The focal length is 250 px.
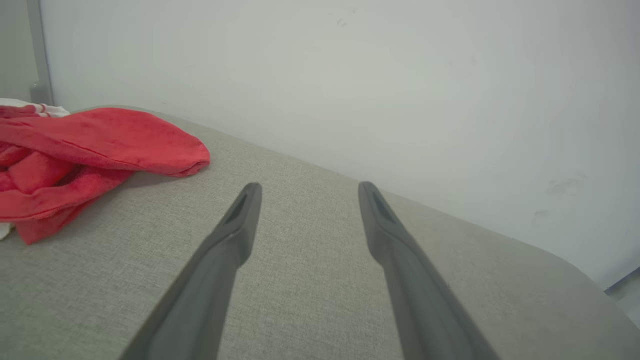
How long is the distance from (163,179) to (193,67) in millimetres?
409

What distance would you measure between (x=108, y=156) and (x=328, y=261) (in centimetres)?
25.3

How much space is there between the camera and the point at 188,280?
63 mm

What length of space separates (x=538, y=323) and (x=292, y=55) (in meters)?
0.643

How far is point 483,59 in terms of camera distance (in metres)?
0.534

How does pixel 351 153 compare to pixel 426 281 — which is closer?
pixel 426 281

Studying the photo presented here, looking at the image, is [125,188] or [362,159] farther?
[362,159]

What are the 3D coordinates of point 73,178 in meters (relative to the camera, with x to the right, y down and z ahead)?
(-0.238, 0.007, 0.229)

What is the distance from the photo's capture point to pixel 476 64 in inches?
21.28

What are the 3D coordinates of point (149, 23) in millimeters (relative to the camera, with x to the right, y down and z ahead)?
(-391, -344, 550)

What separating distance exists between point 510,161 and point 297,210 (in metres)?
0.628

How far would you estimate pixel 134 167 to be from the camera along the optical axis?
0.255 metres

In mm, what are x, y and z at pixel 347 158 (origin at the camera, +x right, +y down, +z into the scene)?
(79, -35, 672)

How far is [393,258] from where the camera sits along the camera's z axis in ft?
0.232

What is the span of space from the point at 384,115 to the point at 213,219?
479mm

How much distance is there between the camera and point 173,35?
0.559 m

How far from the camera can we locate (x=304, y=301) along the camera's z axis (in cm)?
23.1

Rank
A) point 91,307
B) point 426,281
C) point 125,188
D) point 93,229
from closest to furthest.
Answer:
point 426,281, point 91,307, point 93,229, point 125,188

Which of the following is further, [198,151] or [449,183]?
[449,183]

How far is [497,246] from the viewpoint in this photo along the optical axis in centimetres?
45.8

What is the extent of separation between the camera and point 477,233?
473mm

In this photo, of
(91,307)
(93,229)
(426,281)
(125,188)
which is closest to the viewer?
(426,281)

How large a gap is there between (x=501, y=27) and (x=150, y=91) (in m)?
0.843
